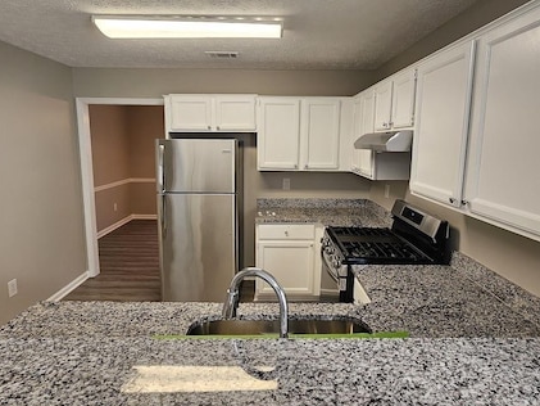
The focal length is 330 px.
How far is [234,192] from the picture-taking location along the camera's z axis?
3242mm

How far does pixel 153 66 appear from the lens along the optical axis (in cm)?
351

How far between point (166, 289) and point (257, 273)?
244cm

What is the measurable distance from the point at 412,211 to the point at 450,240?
45 centimetres

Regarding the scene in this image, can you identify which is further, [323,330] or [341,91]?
[341,91]

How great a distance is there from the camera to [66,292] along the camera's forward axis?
12.1ft

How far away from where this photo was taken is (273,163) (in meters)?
3.45

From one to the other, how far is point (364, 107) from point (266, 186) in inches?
57.8

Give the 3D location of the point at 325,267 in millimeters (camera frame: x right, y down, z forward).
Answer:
(457, 531, 2707)

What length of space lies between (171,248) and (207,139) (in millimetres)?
1154

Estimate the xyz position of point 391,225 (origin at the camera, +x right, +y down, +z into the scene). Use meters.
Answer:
(1.10, 0.20, 2.93)

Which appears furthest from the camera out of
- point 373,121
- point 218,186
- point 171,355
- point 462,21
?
point 218,186

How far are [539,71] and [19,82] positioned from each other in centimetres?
370

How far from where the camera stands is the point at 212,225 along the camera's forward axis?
328 cm

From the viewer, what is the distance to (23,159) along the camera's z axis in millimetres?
3008

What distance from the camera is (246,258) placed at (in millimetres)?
3936

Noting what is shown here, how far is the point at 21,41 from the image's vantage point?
273 centimetres

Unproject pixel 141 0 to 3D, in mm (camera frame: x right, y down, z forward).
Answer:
(-734, -1159, 1854)

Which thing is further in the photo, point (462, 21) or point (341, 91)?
point (341, 91)

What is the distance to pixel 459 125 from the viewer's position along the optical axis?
4.48 feet

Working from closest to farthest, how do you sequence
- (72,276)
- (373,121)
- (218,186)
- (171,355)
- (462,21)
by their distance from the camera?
(171,355)
(462,21)
(373,121)
(218,186)
(72,276)

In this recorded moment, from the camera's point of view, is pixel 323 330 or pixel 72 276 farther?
pixel 72 276

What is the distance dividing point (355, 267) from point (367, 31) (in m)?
1.67
